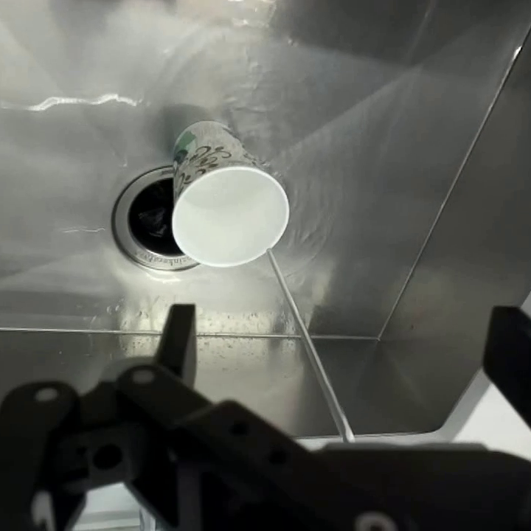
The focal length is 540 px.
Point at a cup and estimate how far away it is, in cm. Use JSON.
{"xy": [231, 203], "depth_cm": 39.5}
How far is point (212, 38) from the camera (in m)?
0.429
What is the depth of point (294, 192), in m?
0.529
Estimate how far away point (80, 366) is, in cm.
55.5
